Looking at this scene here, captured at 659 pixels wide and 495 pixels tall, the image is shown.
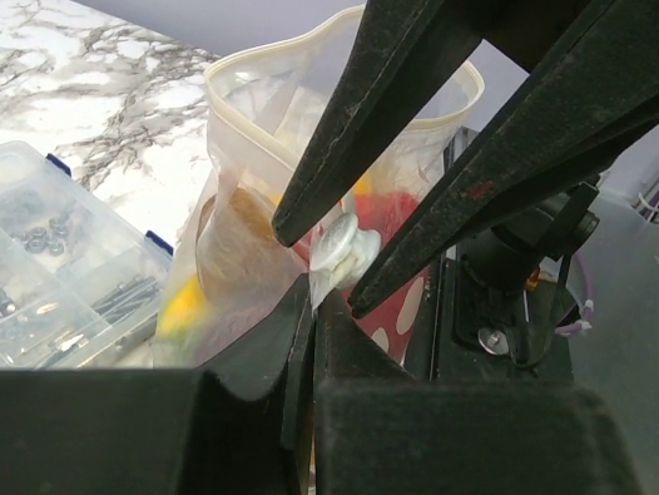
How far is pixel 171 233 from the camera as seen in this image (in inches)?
17.04

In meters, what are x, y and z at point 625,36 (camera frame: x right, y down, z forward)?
(0.042, -0.030, 0.068)

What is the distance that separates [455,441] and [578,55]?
6.5cm

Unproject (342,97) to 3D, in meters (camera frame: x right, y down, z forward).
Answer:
(0.003, -0.029, 0.092)

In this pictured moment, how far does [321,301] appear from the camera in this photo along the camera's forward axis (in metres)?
0.121

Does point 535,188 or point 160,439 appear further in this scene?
point 535,188

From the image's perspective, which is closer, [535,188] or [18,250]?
[535,188]

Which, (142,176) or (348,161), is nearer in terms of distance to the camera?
(348,161)

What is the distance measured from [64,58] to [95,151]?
7.55 inches

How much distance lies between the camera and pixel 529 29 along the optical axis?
0.388 ft

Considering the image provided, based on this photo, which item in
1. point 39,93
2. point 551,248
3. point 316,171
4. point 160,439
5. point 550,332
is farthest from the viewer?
point 39,93

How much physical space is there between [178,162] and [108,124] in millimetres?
91

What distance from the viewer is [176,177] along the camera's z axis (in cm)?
48.8

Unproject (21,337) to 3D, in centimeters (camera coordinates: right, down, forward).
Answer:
(-20.0, 5.8, 32.0)

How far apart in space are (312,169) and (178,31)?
72.7cm

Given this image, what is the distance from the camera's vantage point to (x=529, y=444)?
0.101 feet

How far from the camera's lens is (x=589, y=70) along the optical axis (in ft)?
0.236

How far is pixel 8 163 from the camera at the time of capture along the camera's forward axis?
383 mm

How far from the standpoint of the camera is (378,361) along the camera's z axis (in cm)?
8.5

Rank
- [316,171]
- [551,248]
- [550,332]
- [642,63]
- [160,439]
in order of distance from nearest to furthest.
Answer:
1. [160,439]
2. [642,63]
3. [316,171]
4. [551,248]
5. [550,332]

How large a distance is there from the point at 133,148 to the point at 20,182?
13.7cm

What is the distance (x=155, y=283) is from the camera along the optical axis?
0.373 metres

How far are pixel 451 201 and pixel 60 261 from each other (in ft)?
1.208
